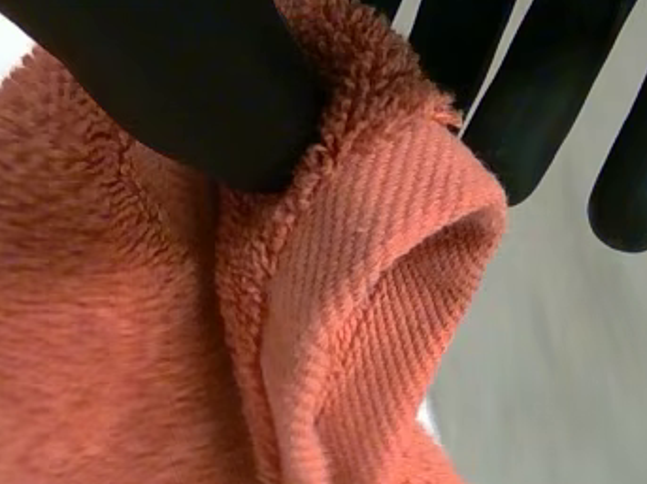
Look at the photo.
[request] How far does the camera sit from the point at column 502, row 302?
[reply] 58.5 centimeters
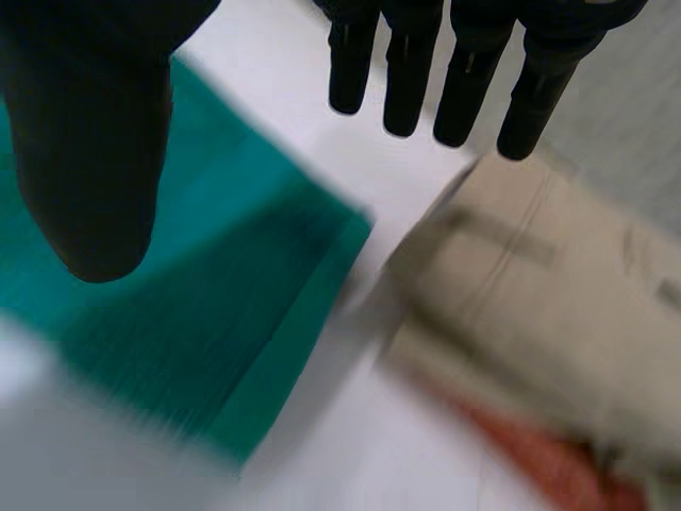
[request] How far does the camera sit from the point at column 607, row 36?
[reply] 46.9 centimeters
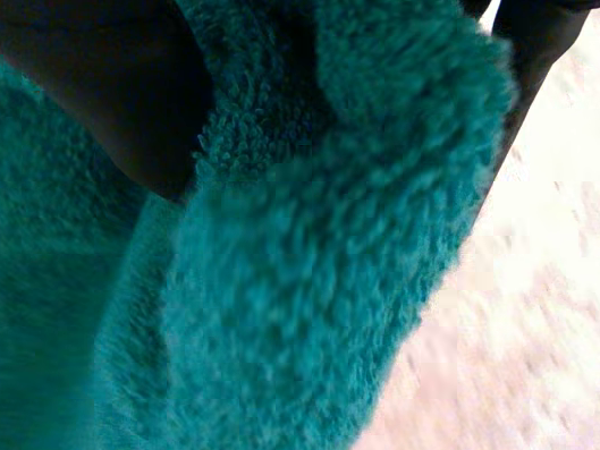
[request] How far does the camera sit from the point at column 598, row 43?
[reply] 75.6 centimeters
